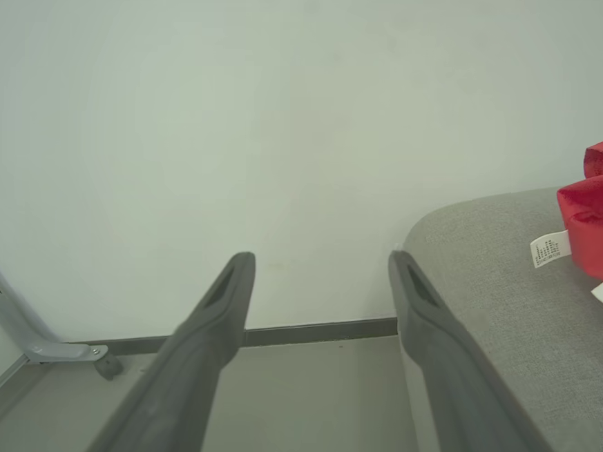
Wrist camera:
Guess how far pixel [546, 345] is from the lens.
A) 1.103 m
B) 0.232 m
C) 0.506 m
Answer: B)
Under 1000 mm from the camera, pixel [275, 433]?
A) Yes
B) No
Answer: A)
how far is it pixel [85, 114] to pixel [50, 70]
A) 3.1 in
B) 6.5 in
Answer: A)
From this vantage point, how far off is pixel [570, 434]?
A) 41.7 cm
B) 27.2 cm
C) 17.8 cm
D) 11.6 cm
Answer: C)
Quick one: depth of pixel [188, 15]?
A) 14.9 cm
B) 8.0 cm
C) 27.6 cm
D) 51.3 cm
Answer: D)
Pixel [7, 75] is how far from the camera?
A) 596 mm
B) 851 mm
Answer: A)
